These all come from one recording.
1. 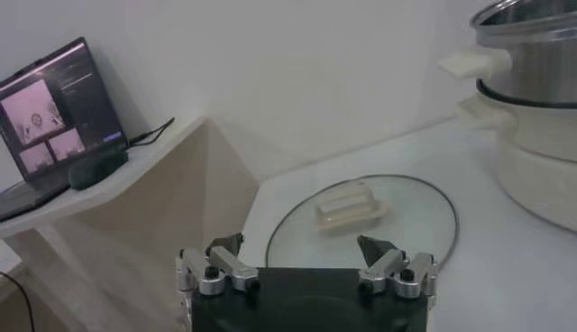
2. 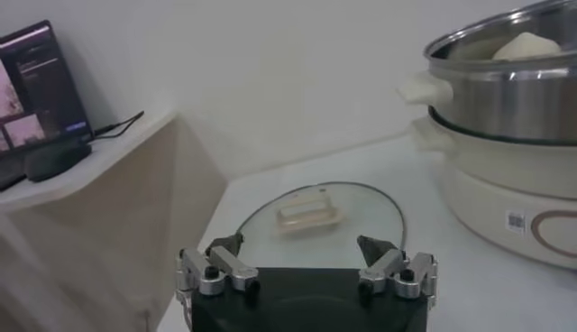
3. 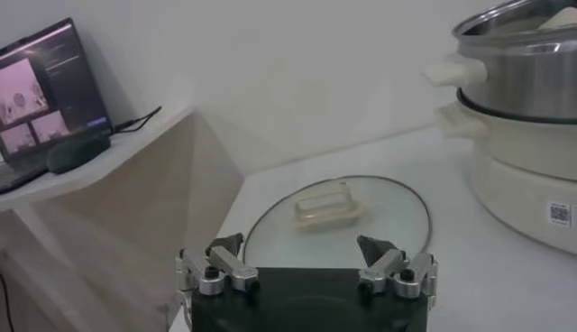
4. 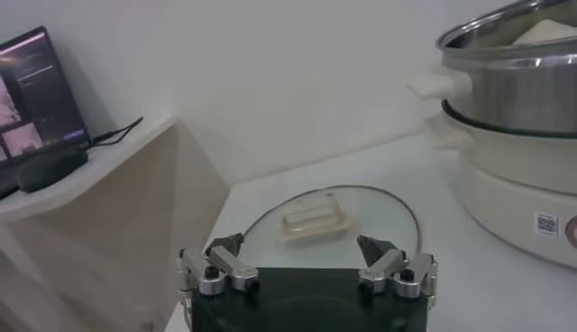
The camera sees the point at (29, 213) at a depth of 0.389 m.
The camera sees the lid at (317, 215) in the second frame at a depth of 0.444 m.
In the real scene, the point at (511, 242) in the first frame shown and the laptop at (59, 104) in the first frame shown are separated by 0.898 m, point to point.
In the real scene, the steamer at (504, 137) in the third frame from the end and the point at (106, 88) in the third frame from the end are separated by 0.762 m, point to point.
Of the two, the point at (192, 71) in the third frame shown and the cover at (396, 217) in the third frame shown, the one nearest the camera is the cover at (396, 217) in the third frame shown.
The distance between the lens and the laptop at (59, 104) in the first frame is 0.689 m.
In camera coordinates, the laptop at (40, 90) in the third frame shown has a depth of 0.680 m.
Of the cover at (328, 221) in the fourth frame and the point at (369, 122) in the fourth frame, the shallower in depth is the cover at (328, 221) in the fourth frame.
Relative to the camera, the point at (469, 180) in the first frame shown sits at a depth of 0.435 m.
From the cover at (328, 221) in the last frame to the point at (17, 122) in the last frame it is 0.725 m.
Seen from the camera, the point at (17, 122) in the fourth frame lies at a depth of 0.655 m.
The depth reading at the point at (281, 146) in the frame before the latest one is 0.702 m.
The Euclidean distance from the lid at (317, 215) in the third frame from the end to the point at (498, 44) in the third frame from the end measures 0.339 m.
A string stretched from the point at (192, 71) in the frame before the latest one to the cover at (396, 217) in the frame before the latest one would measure 0.518 m.
